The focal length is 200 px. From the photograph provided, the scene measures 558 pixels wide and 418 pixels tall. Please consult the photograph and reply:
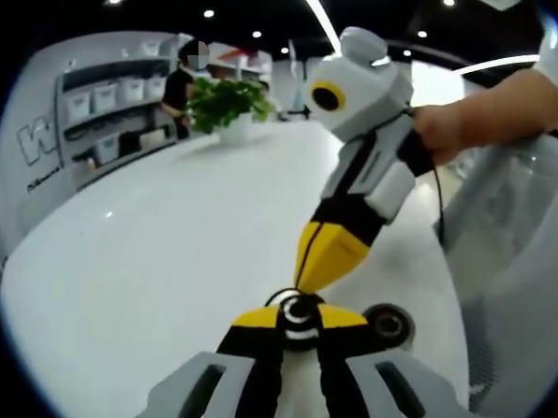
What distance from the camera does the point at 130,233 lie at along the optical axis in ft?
0.81

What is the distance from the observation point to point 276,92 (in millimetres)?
4523

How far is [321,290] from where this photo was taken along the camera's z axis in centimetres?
15.3

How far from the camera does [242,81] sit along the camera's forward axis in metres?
0.66

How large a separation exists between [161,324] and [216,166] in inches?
17.41

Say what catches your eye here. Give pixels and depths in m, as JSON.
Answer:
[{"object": "held wheel", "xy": [297, 316], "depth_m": 0.113}]

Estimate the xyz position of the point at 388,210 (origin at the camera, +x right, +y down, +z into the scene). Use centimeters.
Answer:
(5.9, 0.1, 9.7)

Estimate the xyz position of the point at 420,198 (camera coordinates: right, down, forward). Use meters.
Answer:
(0.245, -0.020, 0.282)

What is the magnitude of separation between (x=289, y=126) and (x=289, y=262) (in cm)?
126.4

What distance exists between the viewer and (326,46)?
12.241 feet

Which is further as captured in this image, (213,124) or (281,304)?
(213,124)

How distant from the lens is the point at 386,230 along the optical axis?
0.710 ft

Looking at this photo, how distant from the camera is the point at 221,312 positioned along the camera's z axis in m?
0.14

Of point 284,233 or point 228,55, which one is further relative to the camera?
point 228,55

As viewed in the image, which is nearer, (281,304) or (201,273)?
(281,304)

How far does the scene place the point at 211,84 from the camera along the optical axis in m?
0.65

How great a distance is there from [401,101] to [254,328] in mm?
159

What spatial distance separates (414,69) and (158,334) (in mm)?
5719
